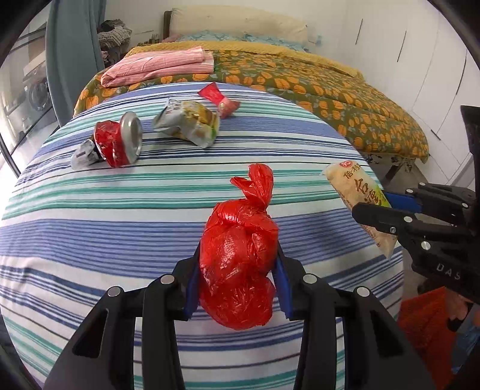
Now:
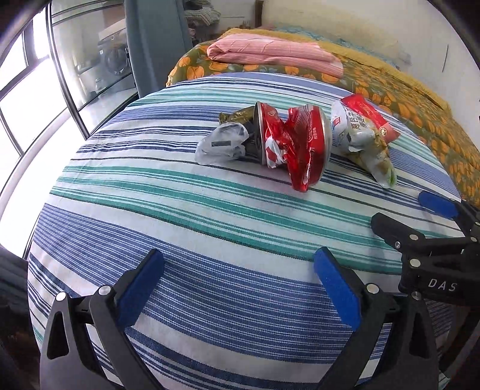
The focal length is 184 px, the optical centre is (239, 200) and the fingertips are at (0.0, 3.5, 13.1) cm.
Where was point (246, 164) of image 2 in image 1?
[102, 163]
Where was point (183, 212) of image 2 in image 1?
[67, 200]
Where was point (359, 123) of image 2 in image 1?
[173, 108]
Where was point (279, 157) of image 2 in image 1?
[103, 154]
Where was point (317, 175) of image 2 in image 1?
[122, 155]
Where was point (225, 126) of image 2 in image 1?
[83, 143]
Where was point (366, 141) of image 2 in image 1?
[177, 119]
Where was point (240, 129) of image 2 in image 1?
[90, 142]
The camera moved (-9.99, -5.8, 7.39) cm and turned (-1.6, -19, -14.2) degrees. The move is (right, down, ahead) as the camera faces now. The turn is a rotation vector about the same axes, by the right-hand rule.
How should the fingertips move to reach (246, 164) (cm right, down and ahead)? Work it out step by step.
In image 1: (102, 163)
Lens distortion: too large to triangulate
Estimated depth ≈ 16.2 cm
Right of the camera = (x - centre x) · depth / focal length = (246 - 239) · 16.2 / 184 = 0.6 cm
Down from the camera = (y - centre y) · depth / focal length = (164 - 200) · 16.2 / 184 = -3.2 cm
From the fingertips = (right, down, depth) - fingertips = (0.6, -3.2, 16.2) - (0.0, 3.5, 13.1) = (0.6, -6.7, 3.1) cm
Would closing now pinch that exact spot? no
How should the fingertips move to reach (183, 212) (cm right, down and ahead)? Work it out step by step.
In image 1: (67, 200)
Lens distortion: too large to triangulate
Estimated depth ≈ 13.3 cm
Right of the camera ≈ -4.2 cm
Down from the camera ≈ 0.9 cm
From the fingertips = (right, down, depth) - fingertips = (-4.2, 0.9, 13.3) - (0.0, 3.5, 13.1) = (-4.2, -2.6, 0.2) cm
Would closing now pinch that exact spot? no
